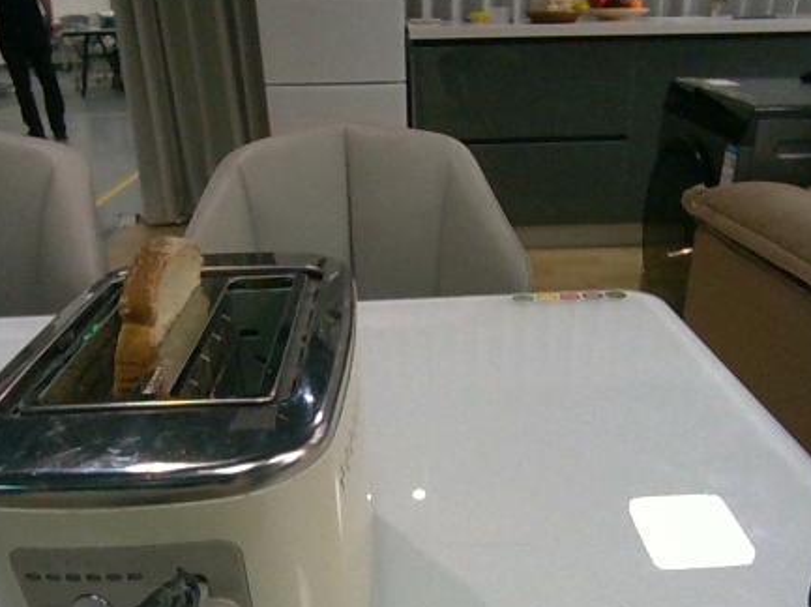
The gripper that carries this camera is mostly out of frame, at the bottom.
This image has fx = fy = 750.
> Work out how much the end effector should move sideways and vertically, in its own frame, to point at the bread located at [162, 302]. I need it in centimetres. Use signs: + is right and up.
[-12.4, -5.6]
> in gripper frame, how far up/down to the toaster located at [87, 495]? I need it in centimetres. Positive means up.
-8.1
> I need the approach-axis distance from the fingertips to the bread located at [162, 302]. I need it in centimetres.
24.5
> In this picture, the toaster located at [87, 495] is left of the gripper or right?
left
